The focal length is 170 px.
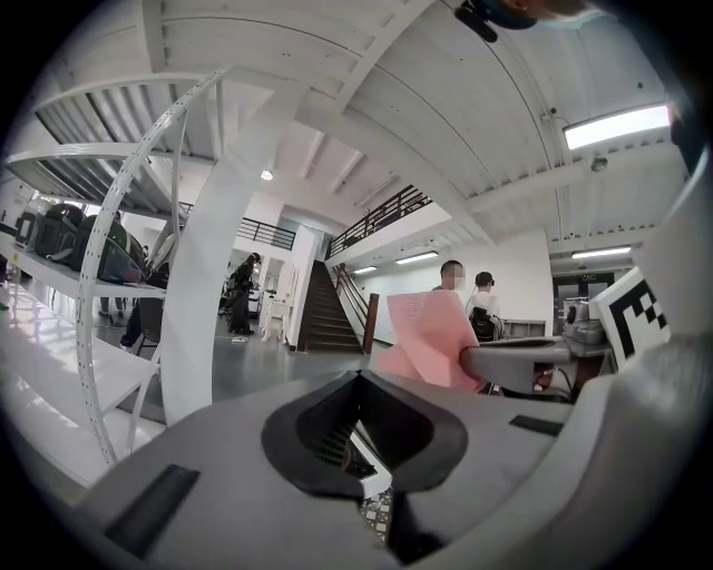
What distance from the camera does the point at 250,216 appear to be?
16.620 ft

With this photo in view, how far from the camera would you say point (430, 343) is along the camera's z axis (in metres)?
0.15

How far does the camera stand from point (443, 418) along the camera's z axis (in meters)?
0.05

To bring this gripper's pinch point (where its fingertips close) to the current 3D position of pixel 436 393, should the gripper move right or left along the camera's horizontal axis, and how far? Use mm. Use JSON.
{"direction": "right", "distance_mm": 31}

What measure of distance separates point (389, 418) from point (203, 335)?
40.04 inches

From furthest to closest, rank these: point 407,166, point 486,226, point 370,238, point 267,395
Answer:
point 370,238 > point 486,226 > point 407,166 > point 267,395

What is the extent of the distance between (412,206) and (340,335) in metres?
3.12

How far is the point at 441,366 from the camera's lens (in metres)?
0.14

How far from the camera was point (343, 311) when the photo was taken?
13.996 feet

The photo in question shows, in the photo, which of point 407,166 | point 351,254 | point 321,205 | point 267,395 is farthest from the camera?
point 321,205

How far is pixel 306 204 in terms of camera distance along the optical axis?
572.1cm

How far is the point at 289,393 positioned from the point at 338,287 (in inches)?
192.94

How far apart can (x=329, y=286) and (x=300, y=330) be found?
92.54 inches

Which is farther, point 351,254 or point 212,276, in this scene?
point 351,254

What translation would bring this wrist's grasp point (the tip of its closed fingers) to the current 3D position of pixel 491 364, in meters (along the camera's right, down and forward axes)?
(0.108, 0.014, 0.004)

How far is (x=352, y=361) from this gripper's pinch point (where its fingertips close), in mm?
2896

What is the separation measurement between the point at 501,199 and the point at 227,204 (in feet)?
8.86

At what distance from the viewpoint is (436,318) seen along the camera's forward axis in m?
0.16

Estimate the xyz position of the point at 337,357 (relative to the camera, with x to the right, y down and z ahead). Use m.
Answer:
(-0.346, 1.233, 2.756)

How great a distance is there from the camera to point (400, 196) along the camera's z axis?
138.08 inches

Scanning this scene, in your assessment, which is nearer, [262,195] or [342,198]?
[262,195]

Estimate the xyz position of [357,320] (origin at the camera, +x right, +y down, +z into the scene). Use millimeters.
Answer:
(-1, 807, 3989)

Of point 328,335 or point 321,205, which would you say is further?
point 321,205

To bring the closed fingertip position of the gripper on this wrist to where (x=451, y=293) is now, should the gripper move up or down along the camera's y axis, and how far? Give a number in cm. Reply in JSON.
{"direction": "up", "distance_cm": 4.6}

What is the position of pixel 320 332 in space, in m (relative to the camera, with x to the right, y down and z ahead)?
(-0.737, 0.917, 3.254)

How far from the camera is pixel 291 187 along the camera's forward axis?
539.1 cm

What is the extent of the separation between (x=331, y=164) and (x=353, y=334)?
5063 mm
